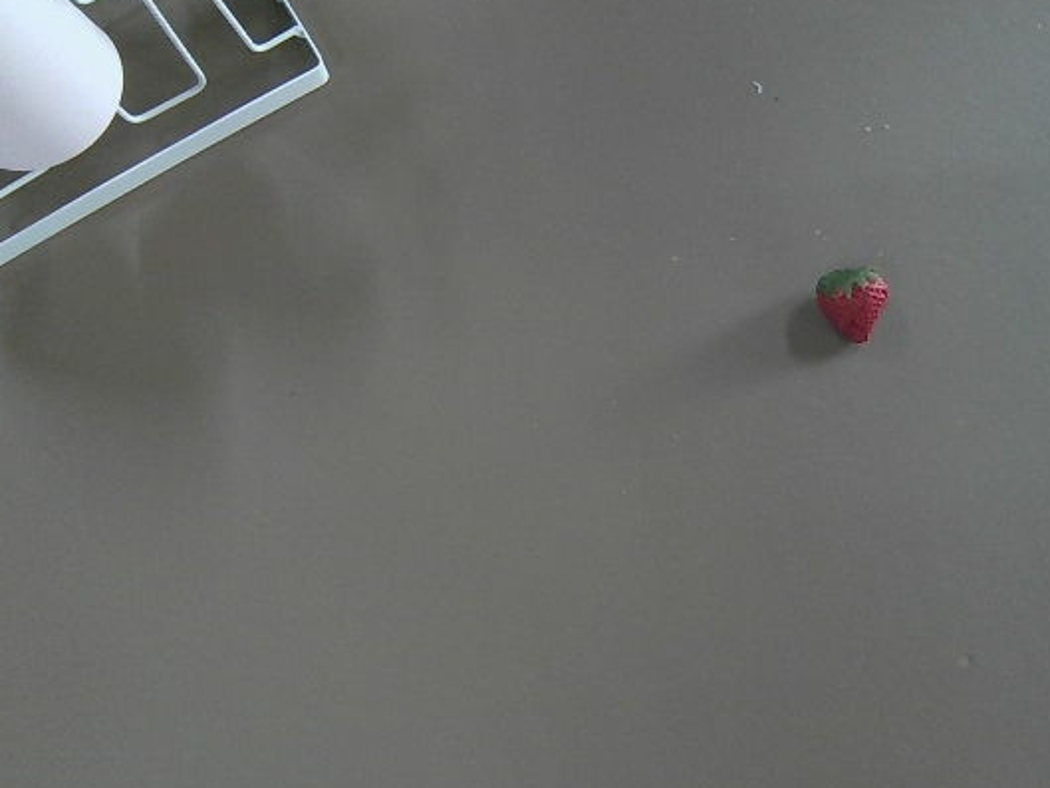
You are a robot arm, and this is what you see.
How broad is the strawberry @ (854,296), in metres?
0.03 metres
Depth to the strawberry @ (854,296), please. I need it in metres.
0.43 metres
